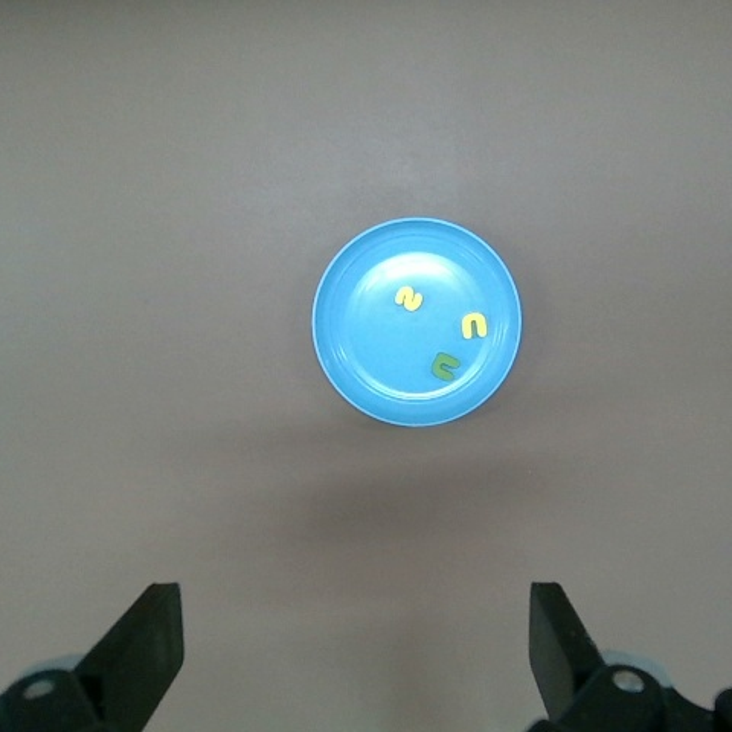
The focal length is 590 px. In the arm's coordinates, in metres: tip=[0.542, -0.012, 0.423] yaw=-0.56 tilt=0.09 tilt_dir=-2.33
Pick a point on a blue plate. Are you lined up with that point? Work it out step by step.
Blue plate: pixel (359, 353)
Where the gripper would land: (392, 358)
Offset right in the picture ≈ -0.033 m
Offset up in the picture ≈ 0.007 m
Picture right, in the arm's axes = (cos(yaw), sin(yaw)) = (cos(-0.56), sin(-0.56)) = (0.847, -0.531)
Picture up, in the arm's axes = (-sin(yaw), cos(yaw)) = (0.531, 0.847)
Move = offset right × picture right + offset up × picture up = -0.033 × (0.847, -0.531) + 0.007 × (0.531, 0.847) = (-0.024, 0.023) m
Target = tip + move = (0.542, -0.012) + (-0.024, 0.023) = (0.518, 0.011) m
Distance to move = √((-0.024)² + 0.023²) = 0.033 m
Lined up (within 0.02 m)? 0.033 ≥ 0.02, so no
